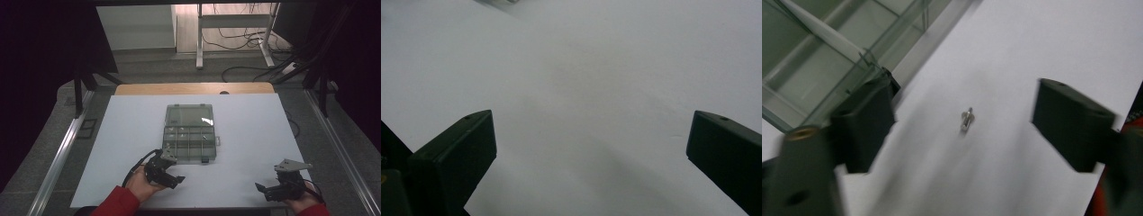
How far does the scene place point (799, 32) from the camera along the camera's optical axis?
0.131 meters

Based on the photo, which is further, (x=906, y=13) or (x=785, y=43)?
(x=785, y=43)

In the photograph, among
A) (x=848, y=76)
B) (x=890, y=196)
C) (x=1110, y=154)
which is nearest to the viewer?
(x=1110, y=154)

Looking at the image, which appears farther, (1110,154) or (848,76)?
(848,76)

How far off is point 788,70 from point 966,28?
128mm

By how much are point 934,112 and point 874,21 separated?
83mm

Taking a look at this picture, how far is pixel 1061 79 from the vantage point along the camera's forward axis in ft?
0.487

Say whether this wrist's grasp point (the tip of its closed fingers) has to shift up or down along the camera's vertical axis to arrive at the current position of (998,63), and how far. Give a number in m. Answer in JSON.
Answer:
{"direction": "up", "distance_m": 0.029}

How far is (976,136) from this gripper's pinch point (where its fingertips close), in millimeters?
36

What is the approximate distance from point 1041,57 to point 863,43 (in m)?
0.134

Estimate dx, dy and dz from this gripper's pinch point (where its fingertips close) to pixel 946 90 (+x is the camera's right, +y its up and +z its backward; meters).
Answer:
(-0.009, 0.008, -0.030)

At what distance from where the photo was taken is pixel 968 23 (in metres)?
0.152

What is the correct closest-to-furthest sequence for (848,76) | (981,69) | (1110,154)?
1. (1110,154)
2. (848,76)
3. (981,69)

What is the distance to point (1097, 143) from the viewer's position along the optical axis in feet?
0.228

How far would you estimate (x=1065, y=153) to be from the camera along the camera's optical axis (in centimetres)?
8.0

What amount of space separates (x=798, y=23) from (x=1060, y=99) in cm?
16.2

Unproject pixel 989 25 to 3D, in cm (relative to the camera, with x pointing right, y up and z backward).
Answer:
(2.9, 6.5, -15.3)

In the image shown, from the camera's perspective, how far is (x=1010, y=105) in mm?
140

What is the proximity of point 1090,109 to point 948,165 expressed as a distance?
8.6 cm

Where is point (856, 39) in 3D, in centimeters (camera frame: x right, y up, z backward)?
(-6.9, 5.0, -14.0)

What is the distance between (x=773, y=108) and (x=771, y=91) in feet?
0.038

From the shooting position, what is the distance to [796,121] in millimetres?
124

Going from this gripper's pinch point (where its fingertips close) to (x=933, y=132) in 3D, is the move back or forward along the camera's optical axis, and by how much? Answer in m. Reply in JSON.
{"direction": "forward", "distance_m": 0.023}

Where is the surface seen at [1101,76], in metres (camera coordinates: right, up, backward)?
(0.117, 0.025, -0.152)

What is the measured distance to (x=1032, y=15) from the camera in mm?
159

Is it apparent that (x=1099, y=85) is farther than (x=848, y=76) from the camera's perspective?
Yes

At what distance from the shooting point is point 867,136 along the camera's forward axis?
0.233 feet
